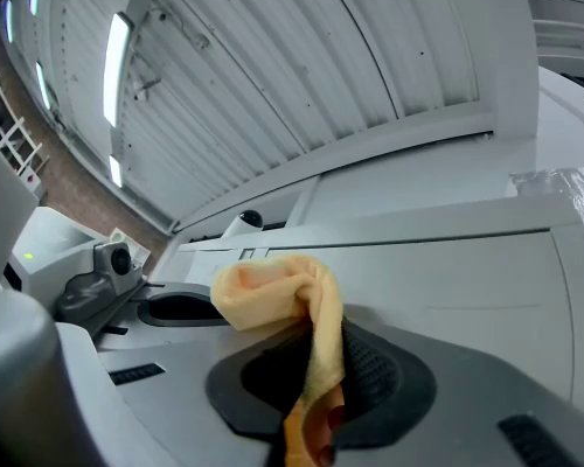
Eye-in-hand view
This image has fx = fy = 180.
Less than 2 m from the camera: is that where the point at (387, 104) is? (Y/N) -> Y.
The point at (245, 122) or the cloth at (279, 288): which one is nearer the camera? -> cloth at (279, 288)
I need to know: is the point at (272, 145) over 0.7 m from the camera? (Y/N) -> Y.
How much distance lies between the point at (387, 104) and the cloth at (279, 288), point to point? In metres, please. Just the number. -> 1.197
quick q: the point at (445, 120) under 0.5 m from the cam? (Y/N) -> N.
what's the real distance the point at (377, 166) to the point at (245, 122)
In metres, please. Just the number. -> 1.100
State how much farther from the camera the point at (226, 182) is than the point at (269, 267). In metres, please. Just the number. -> 2.076
